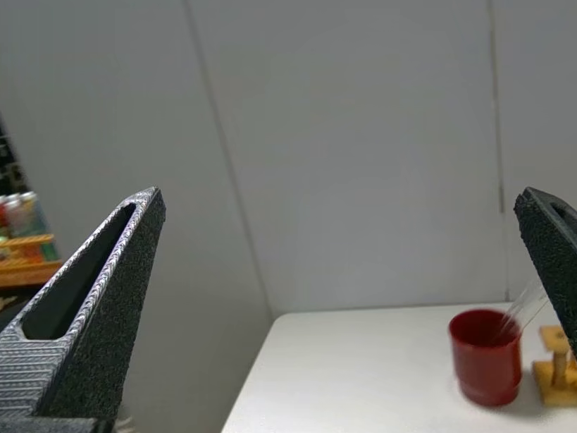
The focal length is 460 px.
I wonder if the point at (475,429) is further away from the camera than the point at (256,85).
No.
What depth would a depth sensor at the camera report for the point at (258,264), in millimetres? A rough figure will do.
The z-distance from the camera to the point at (258,264) is 814 millimeters.
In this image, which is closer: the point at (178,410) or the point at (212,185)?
From the camera's viewpoint, the closer of the point at (178,410) and the point at (212,185) is the point at (212,185).
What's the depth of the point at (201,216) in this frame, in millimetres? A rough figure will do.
The depth of the point at (201,216) is 808 millimeters.
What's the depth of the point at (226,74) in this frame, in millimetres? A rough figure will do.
The image puts the point at (226,74) at a depth of 690 millimeters.
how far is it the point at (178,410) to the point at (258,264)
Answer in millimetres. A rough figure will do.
The real-world distance between the point at (178,410) and the point at (258,264) is approximately 452 millimeters.
